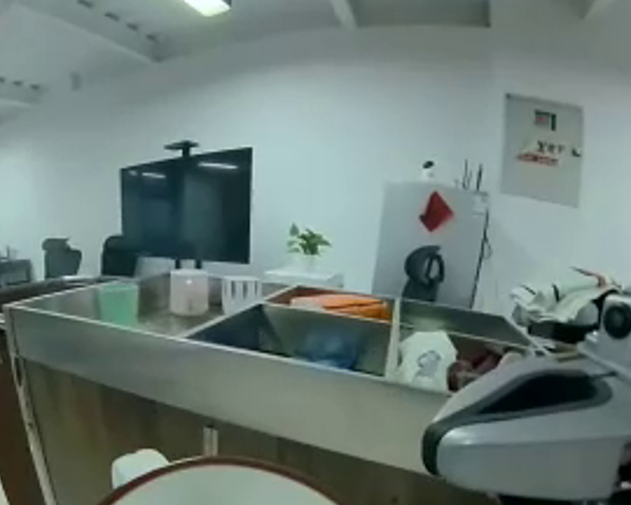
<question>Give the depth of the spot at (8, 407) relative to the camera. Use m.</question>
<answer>0.44</answer>
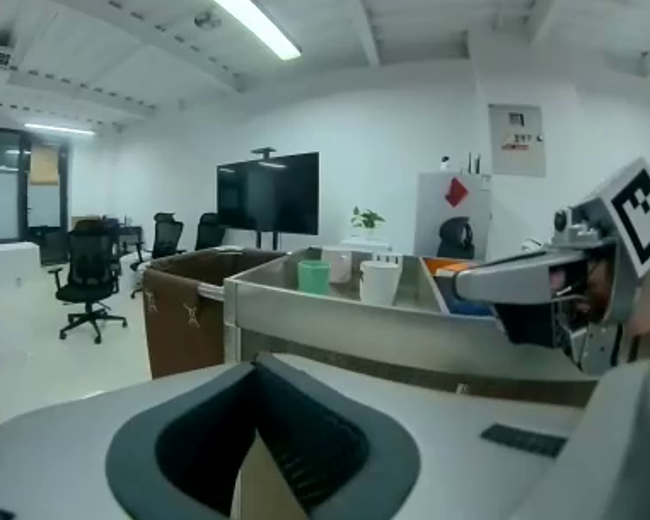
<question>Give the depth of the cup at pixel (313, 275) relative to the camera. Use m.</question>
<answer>0.49</answer>
